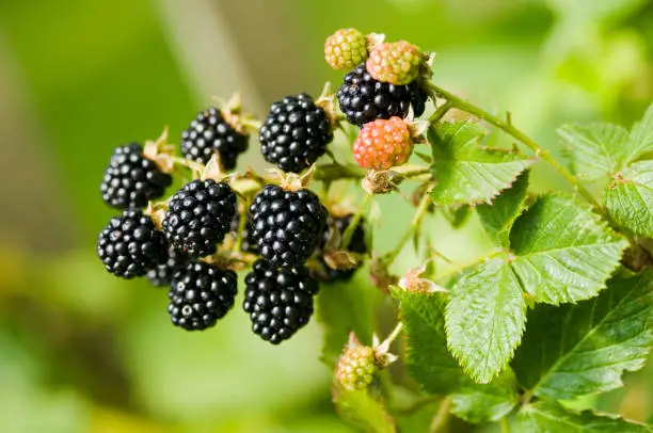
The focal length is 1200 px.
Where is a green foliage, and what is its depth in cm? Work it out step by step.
Position in the image: (486, 319)
Edges: (477, 381), (494, 259)
Size in pixels = sqrt((494 - 477)**2 + (381 - 259)**2) = 123 px
Physical size ~ 3.1 cm
Depth = focal length * physical size / size in pixels = 1200 * 3.1 / 123 = 30.2 cm
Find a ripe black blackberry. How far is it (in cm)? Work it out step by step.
Position in the image: (378, 98)
Edges: (336, 95), (425, 101)
Size in pixels = sqrt((425 - 336)**2 + (101 - 95)**2) = 89 px
Physical size ~ 2.2 cm
Depth = focal length * physical size / size in pixels = 1200 * 2.2 / 89 = 29.7 cm
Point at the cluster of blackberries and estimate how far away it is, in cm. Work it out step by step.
Position in the image: (220, 215)
Edges: (96, 247), (361, 228)
Size in pixels = sqrt((361 - 96)**2 + (247 - 228)**2) = 266 px
Physical size ~ 7.1 cm
Depth = focal length * physical size / size in pixels = 1200 * 7.1 / 266 = 32.0 cm
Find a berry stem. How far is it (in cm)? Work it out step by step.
Position in the image: (516, 135)
Edges: (429, 82), (600, 206)
Size in pixels = sqrt((600 - 429)**2 + (206 - 82)**2) = 211 px
Physical size ~ 5.4 cm
Depth = focal length * physical size / size in pixels = 1200 * 5.4 / 211 = 30.7 cm
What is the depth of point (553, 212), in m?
0.31
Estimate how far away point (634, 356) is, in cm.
31.7
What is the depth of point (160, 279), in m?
0.34
